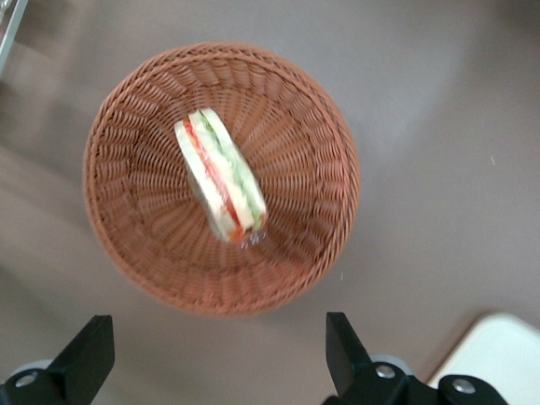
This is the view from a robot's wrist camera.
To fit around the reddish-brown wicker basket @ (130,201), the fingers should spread 292 millimeters.
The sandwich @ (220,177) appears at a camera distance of 334 millimeters.
